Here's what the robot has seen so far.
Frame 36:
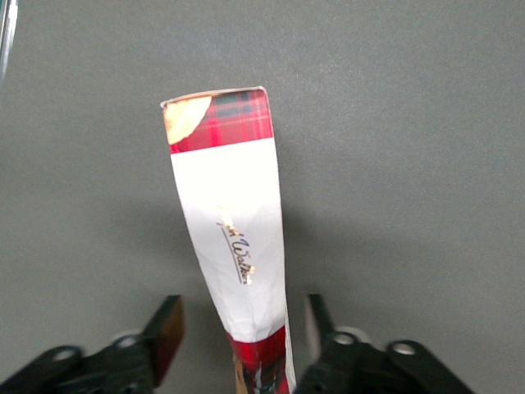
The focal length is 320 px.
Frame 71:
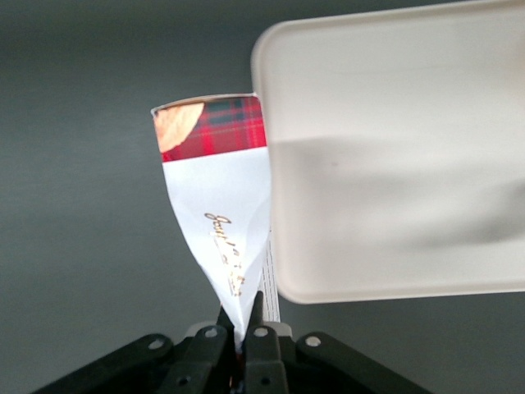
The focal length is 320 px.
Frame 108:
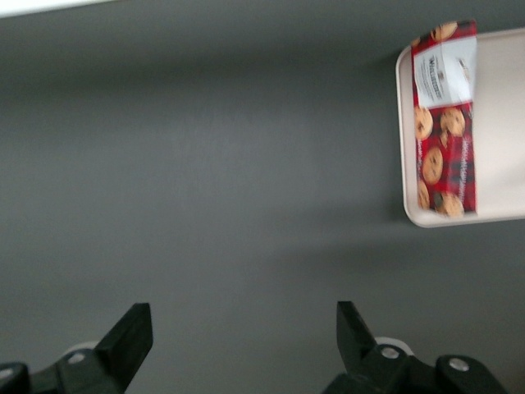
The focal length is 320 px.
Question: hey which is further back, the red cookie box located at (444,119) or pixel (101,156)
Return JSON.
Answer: {"result": "pixel (101,156)"}

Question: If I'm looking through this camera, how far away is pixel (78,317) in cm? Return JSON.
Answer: {"result_cm": 55.0}

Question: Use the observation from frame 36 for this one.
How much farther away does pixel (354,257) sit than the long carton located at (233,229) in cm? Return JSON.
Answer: {"result_cm": 9.4}

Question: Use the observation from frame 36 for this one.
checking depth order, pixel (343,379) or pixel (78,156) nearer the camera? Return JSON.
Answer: {"result": "pixel (343,379)"}

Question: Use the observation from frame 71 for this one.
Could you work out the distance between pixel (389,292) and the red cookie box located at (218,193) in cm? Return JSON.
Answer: {"result_cm": 26.6}

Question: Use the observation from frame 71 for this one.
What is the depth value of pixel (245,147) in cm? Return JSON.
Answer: {"result_cm": 12.6}

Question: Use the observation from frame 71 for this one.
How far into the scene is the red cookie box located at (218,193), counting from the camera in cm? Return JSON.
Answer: {"result_cm": 12.5}

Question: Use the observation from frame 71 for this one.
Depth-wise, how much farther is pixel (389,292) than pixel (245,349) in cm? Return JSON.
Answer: {"result_cm": 21.8}

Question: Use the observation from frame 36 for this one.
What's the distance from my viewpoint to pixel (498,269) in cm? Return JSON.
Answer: {"result_cm": 20.5}

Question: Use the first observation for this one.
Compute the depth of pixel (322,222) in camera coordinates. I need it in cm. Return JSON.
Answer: {"result_cm": 20.9}

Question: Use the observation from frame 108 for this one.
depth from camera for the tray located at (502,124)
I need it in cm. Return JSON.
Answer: {"result_cm": 46.5}

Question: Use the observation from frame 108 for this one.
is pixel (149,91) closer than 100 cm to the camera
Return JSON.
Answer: {"result": true}

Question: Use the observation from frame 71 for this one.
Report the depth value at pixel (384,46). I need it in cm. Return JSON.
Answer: {"result_cm": 28.9}

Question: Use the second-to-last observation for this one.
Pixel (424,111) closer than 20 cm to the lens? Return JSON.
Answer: {"result": false}

